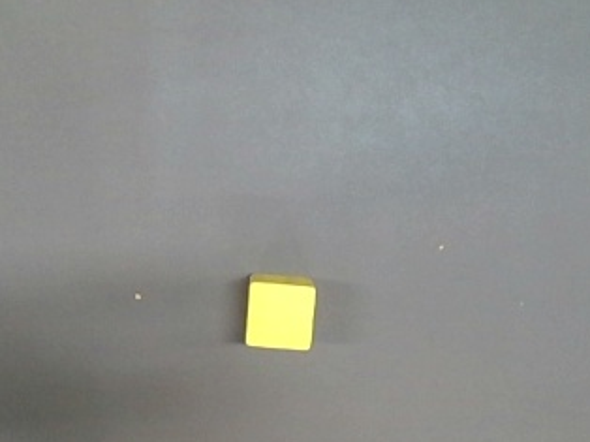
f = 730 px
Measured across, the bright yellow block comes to 47 mm.
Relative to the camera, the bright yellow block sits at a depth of 541 mm.
